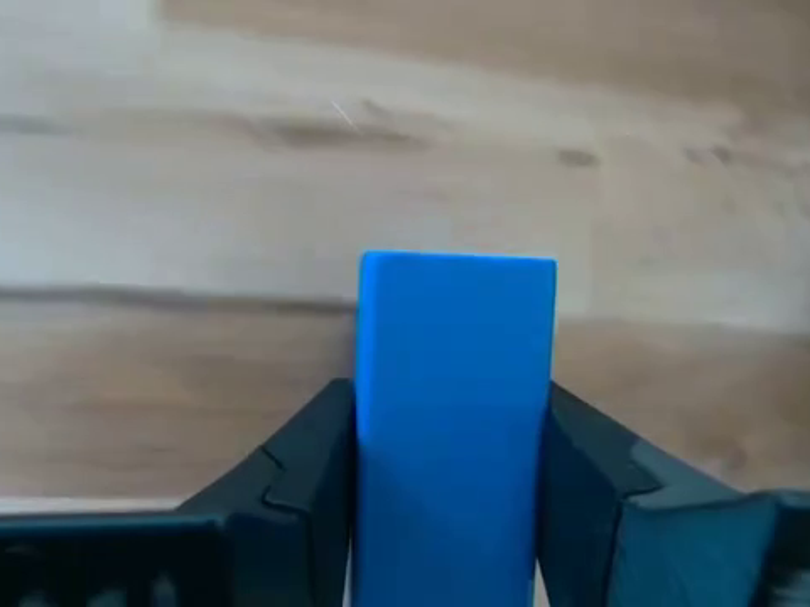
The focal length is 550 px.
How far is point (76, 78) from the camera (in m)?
0.11
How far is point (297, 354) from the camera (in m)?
0.12
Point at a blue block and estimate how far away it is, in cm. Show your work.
Location: (454, 309)
Edges: (356, 428), (538, 436)
Span in the image = √((538 - 356)² + (436 - 428)²) = 182 px
Physical span ≈ 2.8 cm
Depth = focal length × physical span / span in the image = 550 × 2.8 / 182 = 8.5 cm
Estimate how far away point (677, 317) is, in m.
0.14
